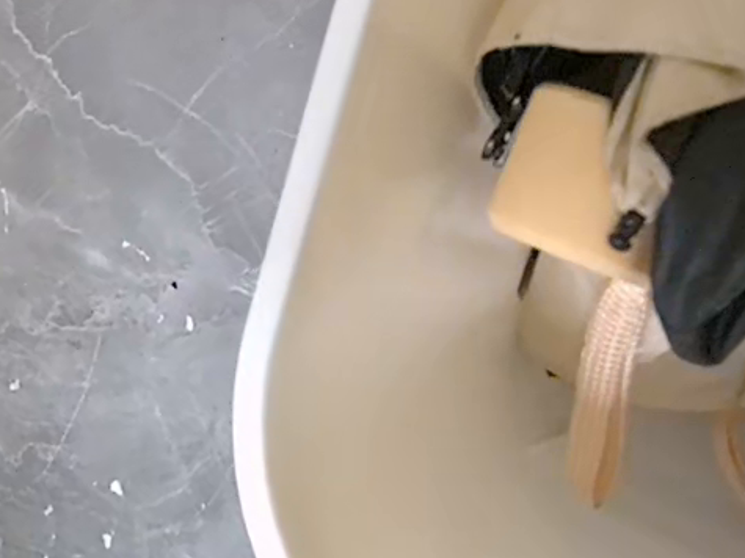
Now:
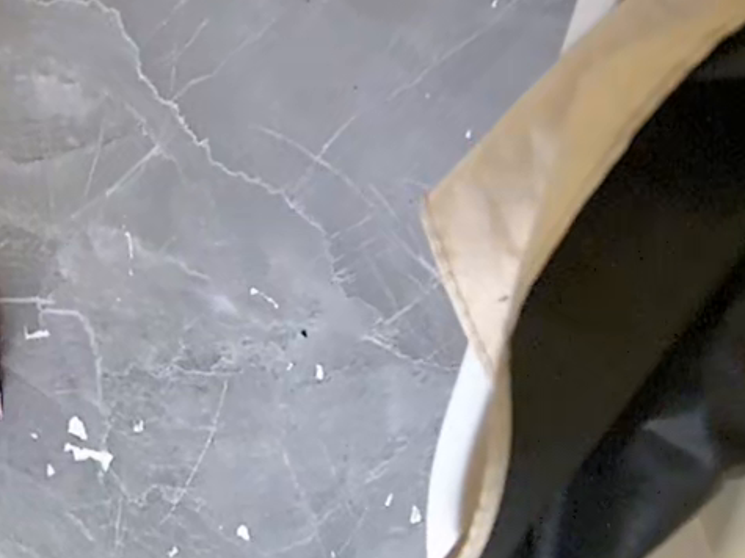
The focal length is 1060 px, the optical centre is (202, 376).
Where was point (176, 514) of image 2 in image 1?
[51, 472]
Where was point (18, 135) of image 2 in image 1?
out of view
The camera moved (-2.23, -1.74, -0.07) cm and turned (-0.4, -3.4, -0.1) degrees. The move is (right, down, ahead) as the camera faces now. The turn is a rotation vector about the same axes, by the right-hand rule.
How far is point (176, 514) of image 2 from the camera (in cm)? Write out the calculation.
Same point in image 1: (51, 472)
Lens distortion: small, but non-square pixels can throw off triangulation
Estimated depth ≈ 38.4 cm
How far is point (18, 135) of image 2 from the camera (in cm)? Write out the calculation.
Same point in image 1: out of view, so can't triangulate
Estimated depth ≈ 42.4 cm
